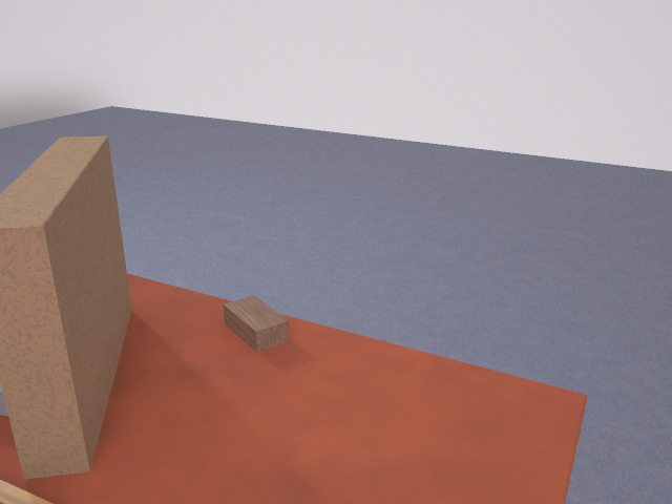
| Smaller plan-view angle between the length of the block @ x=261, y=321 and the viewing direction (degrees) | 37 |
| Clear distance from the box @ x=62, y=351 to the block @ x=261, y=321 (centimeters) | 9.2 |
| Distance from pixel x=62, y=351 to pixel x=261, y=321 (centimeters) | 20.9 |
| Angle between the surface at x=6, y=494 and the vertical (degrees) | 90 |
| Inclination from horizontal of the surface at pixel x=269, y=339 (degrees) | 90 |
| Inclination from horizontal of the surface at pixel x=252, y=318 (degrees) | 0 |
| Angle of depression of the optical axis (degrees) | 23 |
